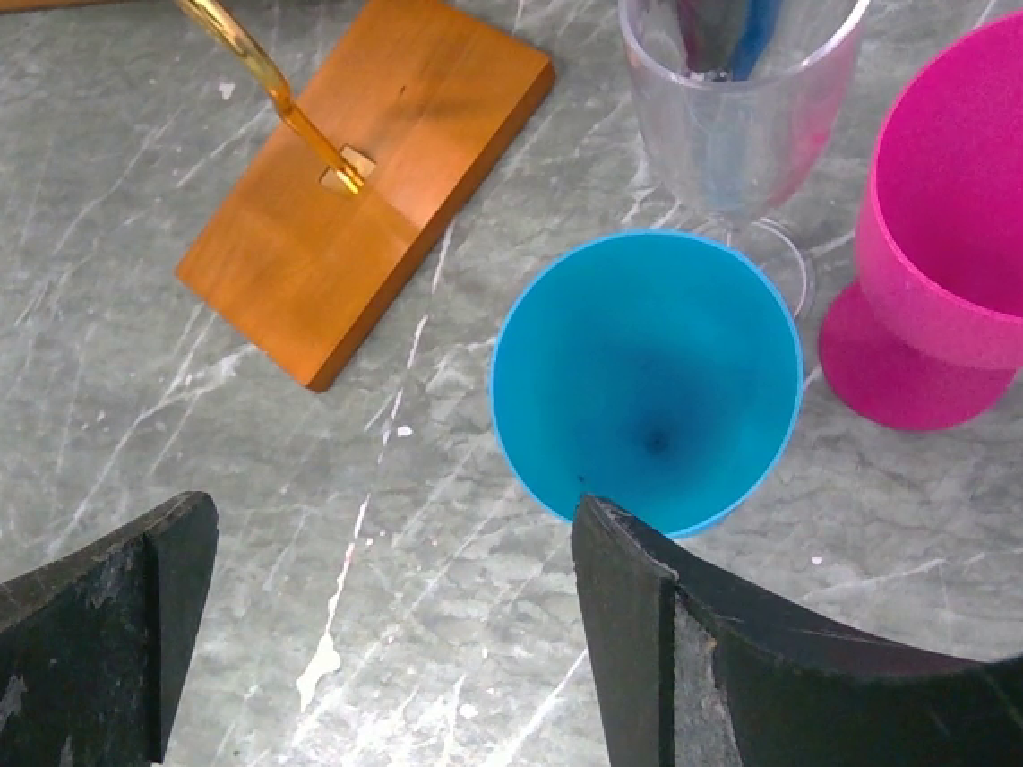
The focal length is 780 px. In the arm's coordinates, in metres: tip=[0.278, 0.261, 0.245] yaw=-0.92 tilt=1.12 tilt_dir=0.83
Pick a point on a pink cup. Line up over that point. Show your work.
Pink cup: pixel (1013, 226)
Where the gripper would land: (590, 562)
Error right in the picture ≈ 0.155 m
Error up in the picture ≈ 0.101 m
Picture right, in the arm's axes = (cos(yaw), sin(yaw)) = (cos(-0.92), sin(-0.92)) = (0.606, -0.796)
Picture up, in the arm's axes = (-sin(yaw), cos(yaw)) = (0.796, 0.606)
Move = error right × picture right + error up × picture up = 0.155 × (0.606, -0.796) + 0.101 × (0.796, 0.606) = (0.174, -0.062) m
Goal = tip + move = (0.278, 0.261) + (0.174, -0.062) = (0.452, 0.199) m
Length of the move = √(0.174² + (-0.062)²) = 0.185 m
Lined up already (within 0.02 m)? 0.185 ≥ 0.02, so no
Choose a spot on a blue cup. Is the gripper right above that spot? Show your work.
Blue cup: pixel (647, 359)
Where the gripper would land: (590, 562)
Error right in the picture ≈ 0.039 m
Error up in the picture ≈ 0.066 m
Picture right, in the arm's axes = (cos(yaw), sin(yaw)) = (cos(-0.92), sin(-0.92)) = (0.606, -0.796)
Picture up, in the arm's axes = (-sin(yaw), cos(yaw)) = (0.796, 0.606)
Move = error right × picture right + error up × picture up = 0.039 × (0.606, -0.796) + 0.066 × (0.796, 0.606) = (0.076, 0.009) m
Goal = tip + move = (0.278, 0.261) + (0.076, 0.009) = (0.354, 0.270) m
Length of the move = √(0.076² + 0.009²) = 0.077 m
Lined up (within 0.02 m)? 0.077 ≥ 0.02, so no
